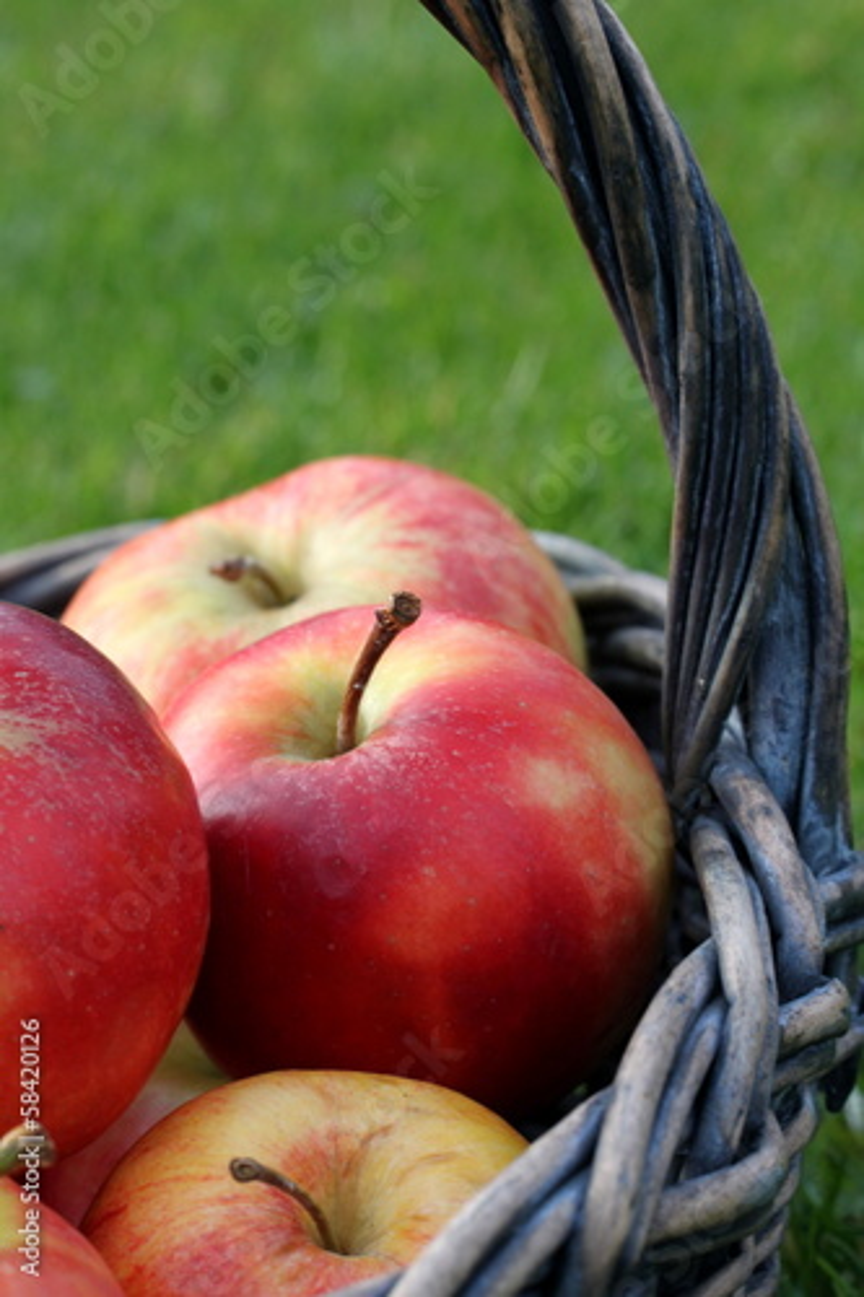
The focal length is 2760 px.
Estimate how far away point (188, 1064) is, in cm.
42.4
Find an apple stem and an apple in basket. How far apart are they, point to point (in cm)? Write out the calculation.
Apple stem: pixel (372, 657), depth ~ 40.2 cm
Apple in basket: pixel (421, 854), depth ~ 39.2 cm
Offset across the image ~ 2.9 cm
Depth offset = 40.2 - 39.2 = 1.0 cm
Total distance = sqrt(offset across the image**2 + depth offset**2) = sqrt(2.9**2 + 1.0**2) = 3.1 cm
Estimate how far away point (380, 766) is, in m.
0.397
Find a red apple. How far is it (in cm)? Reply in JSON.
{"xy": [315, 566], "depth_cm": 47.8}
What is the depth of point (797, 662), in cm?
41.0
